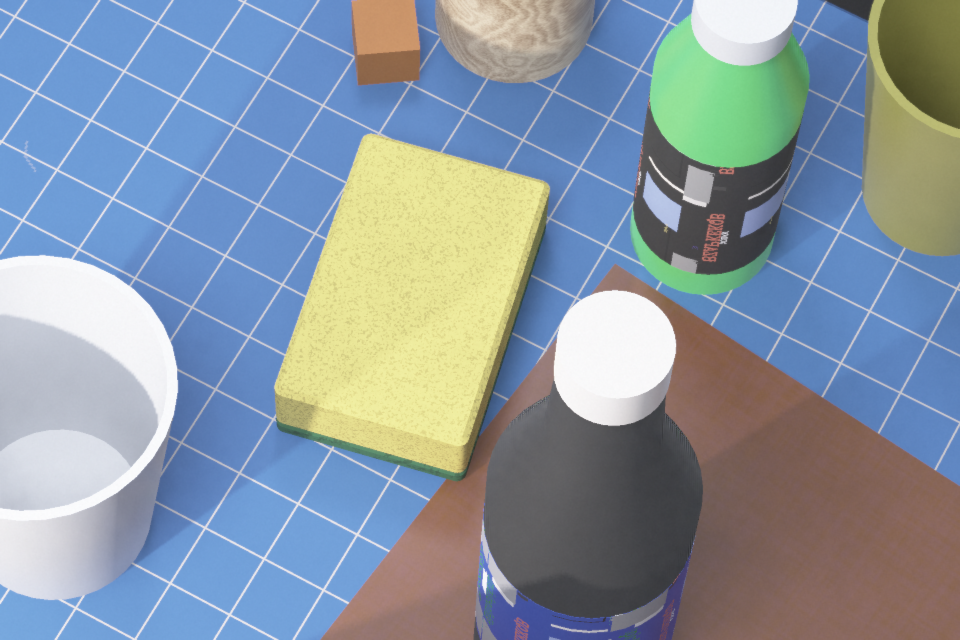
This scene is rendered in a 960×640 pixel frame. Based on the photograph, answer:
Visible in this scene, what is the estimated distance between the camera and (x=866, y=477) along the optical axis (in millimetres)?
1131

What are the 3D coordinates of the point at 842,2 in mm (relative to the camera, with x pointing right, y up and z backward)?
(183, 160, -1784)

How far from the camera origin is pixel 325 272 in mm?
1121

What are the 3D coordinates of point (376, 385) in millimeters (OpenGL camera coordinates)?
(-32, -20, -1105)

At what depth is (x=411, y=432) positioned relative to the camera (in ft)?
3.611

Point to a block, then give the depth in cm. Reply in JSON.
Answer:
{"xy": [385, 41], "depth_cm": 117.1}

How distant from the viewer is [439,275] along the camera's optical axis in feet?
3.682

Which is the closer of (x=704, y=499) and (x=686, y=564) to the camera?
(x=686, y=564)

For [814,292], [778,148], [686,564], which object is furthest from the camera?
[814,292]

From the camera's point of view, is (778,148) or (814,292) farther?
(814,292)

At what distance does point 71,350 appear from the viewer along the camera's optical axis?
3.561 feet

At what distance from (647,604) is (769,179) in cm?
16.8

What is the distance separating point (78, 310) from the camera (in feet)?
3.494

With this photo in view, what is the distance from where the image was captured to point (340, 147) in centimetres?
117.7

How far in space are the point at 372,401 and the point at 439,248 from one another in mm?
57

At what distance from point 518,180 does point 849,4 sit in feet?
2.223

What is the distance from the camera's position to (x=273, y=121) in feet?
3.871
